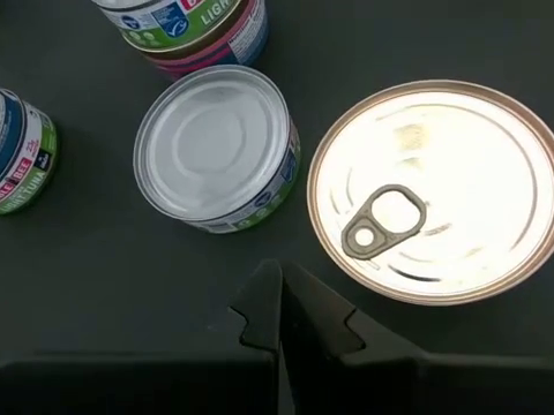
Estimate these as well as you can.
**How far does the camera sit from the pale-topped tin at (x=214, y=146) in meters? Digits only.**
0.182

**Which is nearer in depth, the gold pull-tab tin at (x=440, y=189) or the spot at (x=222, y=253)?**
gold pull-tab tin at (x=440, y=189)

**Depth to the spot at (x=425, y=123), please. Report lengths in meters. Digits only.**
0.148

